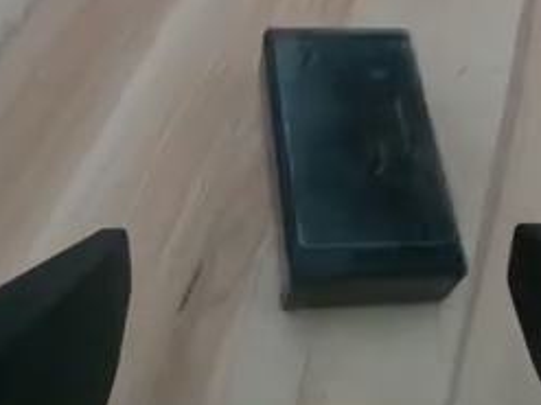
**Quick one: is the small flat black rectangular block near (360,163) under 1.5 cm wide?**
no

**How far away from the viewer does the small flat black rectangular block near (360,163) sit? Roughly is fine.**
15 cm

